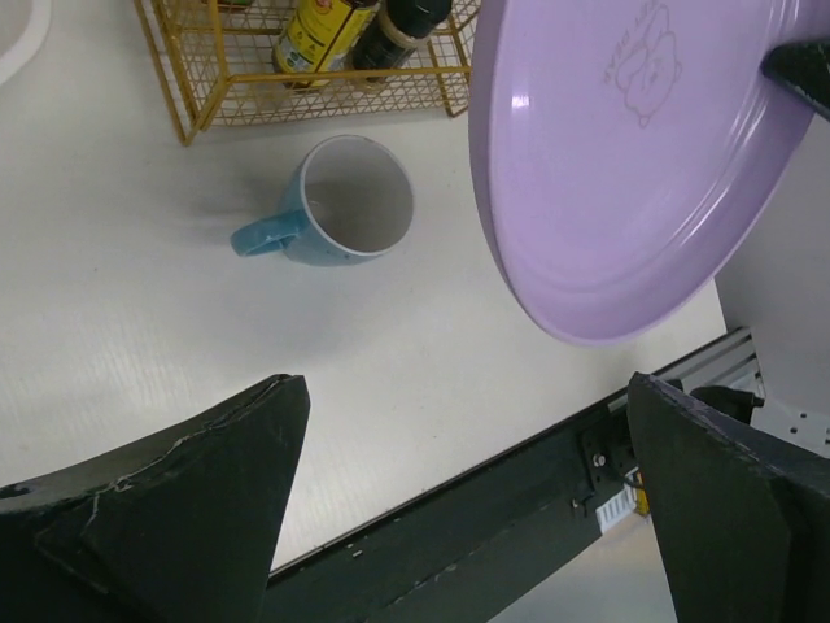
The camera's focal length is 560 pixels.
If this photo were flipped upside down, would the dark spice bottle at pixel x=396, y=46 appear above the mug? no
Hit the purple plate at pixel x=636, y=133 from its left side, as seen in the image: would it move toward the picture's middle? no
